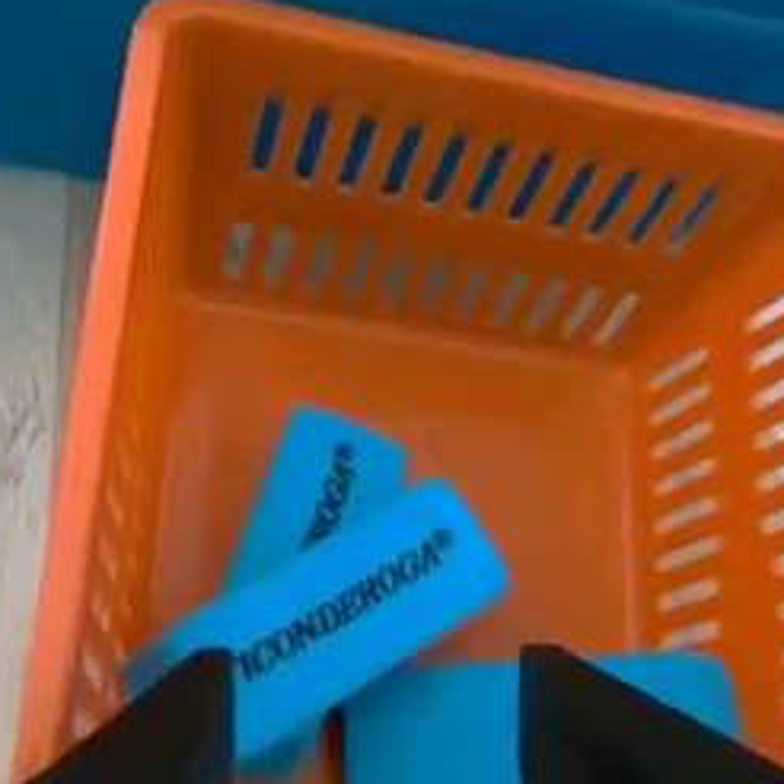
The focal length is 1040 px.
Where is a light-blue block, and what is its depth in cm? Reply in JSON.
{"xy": [374, 591], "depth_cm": 15.6}
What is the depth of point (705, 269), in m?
0.177
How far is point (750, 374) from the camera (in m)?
0.171
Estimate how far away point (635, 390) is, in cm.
20.1
